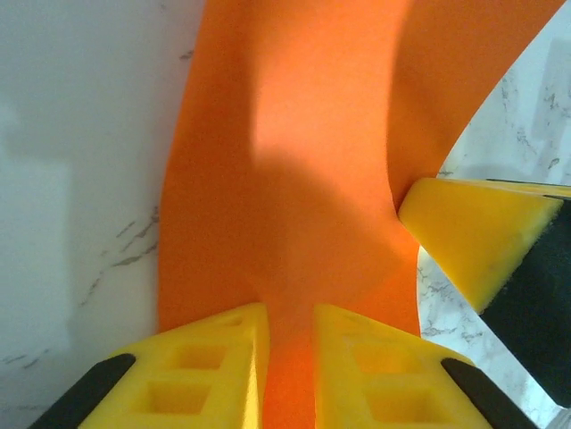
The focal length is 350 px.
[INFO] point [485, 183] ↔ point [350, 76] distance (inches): 2.1
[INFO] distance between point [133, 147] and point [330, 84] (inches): 1.9
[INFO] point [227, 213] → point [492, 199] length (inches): 2.7
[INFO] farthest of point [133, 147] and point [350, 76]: point [350, 76]
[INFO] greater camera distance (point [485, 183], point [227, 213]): point [485, 183]
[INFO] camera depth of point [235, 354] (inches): 2.5
